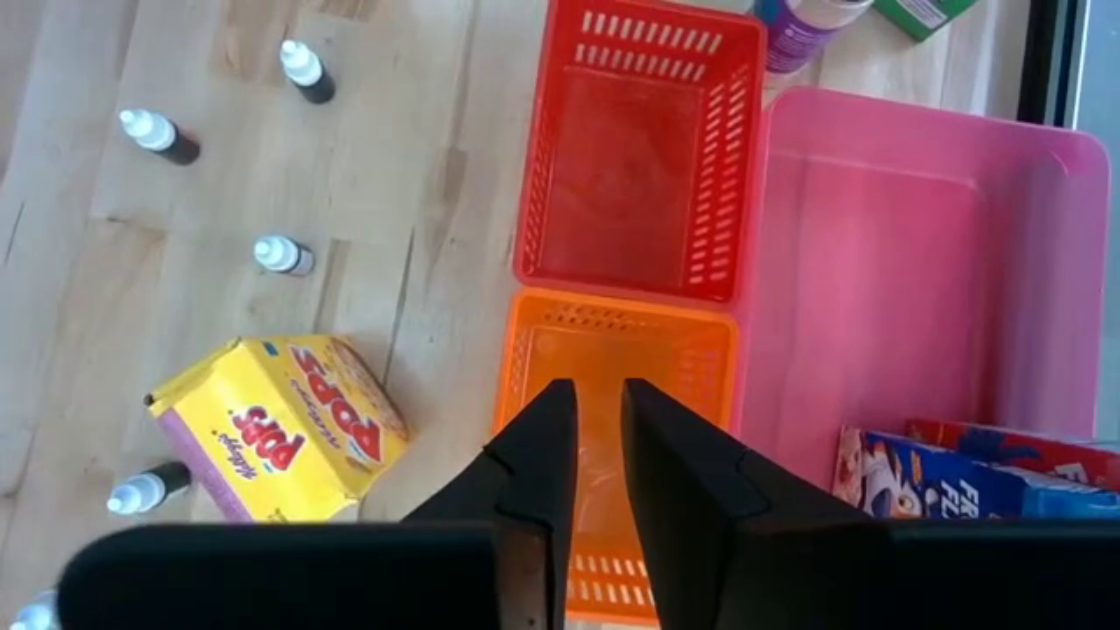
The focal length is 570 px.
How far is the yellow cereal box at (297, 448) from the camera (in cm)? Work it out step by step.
Physical span: about 6.9 cm
Endpoints: (228, 344), (339, 510)
Span in pixels = sqrt((339 - 228)^2 + (510 - 344)^2) = 200 px
Distance = focal length * physical span / span in pixels = 570 * 6.9 / 200 = 19.7 cm
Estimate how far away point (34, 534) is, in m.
0.300
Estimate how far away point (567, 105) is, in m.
0.336
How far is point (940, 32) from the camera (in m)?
0.362
